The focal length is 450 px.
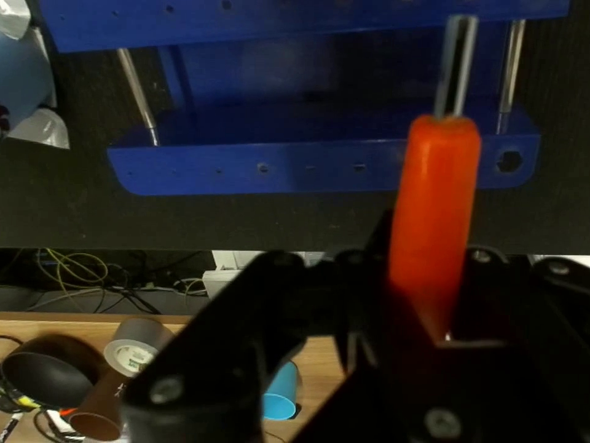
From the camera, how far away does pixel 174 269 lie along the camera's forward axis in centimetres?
163.4

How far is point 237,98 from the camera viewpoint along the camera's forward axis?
10.40 inches

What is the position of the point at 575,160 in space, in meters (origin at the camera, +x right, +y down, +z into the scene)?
(0.166, -0.036, 0.253)

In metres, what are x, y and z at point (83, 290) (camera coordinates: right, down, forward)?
(-0.780, 0.257, 1.751)

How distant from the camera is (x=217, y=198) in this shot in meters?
0.317

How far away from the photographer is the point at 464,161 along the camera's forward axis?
0.351 ft

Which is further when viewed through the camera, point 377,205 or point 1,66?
point 377,205

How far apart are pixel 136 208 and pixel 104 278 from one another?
1511mm

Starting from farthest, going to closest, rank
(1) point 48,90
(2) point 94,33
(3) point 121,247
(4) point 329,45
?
(3) point 121,247
(1) point 48,90
(4) point 329,45
(2) point 94,33

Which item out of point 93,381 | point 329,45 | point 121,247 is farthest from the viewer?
point 93,381

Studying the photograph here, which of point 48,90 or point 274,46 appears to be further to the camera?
point 48,90

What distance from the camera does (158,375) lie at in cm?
8.7

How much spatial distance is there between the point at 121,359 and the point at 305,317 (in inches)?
30.51

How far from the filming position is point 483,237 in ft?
0.960

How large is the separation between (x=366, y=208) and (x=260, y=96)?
10.0cm

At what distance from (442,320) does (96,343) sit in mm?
842

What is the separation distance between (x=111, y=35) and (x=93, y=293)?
5.678ft

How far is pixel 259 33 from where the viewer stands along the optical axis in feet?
0.562

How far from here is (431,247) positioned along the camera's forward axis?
4.46 inches

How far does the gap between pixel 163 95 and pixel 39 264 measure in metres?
1.658

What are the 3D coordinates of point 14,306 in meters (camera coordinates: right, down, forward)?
(-0.991, 0.303, 1.699)

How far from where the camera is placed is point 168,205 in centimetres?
32.9
